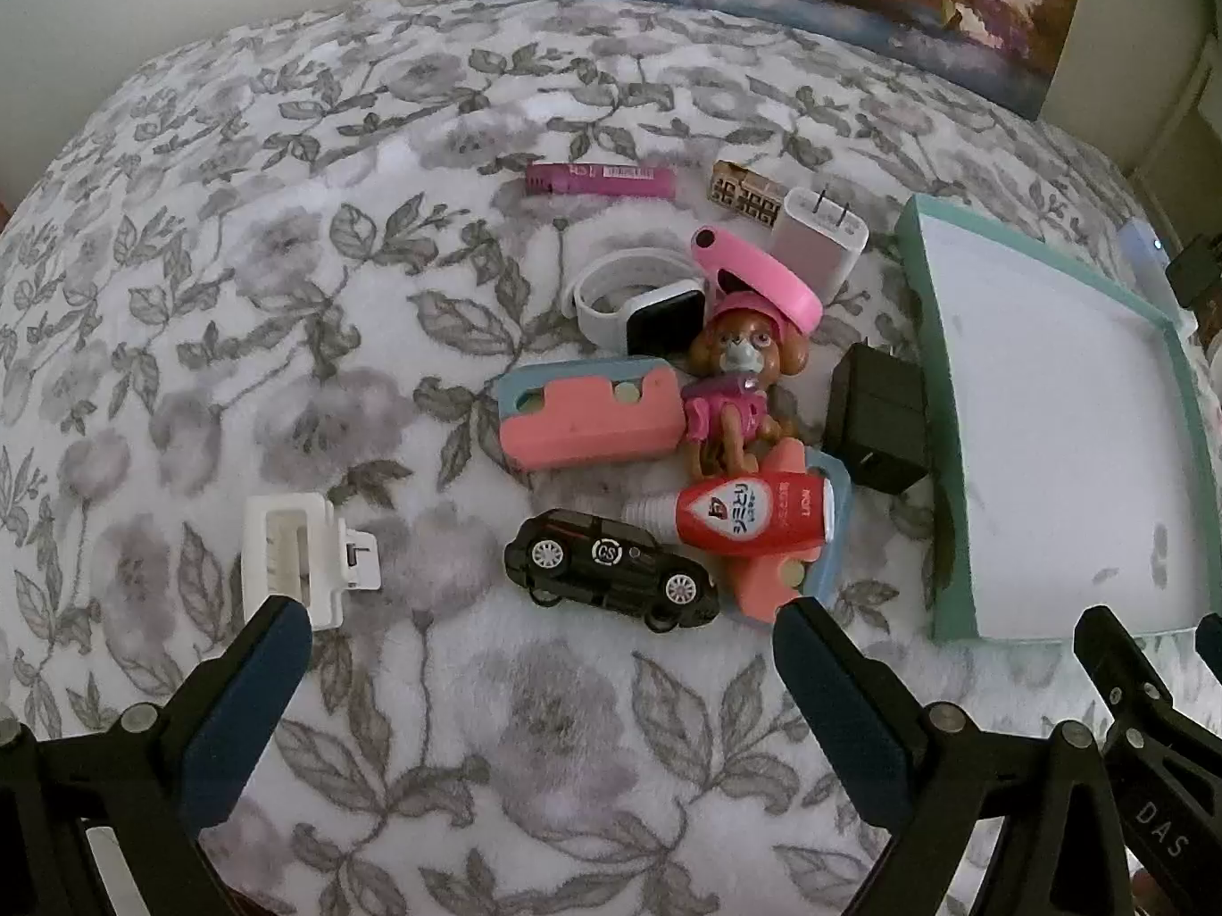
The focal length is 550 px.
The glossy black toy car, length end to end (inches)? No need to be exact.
3 inches
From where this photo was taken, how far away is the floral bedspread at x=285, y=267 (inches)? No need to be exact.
11 inches
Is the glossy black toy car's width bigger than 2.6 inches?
No
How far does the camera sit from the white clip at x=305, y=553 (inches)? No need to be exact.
8 inches
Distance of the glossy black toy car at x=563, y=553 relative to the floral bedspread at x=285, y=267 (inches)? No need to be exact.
9 inches
